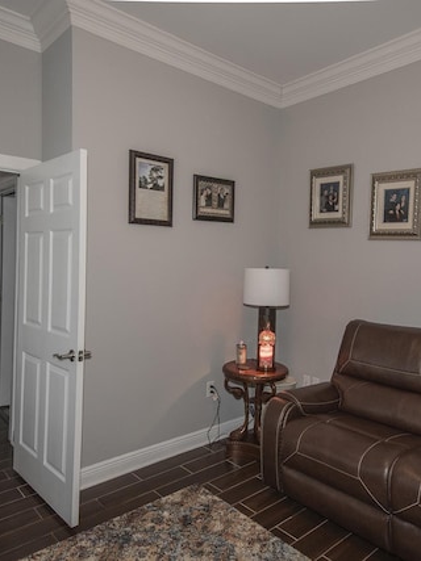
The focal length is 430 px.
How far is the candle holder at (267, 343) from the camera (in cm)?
328.7
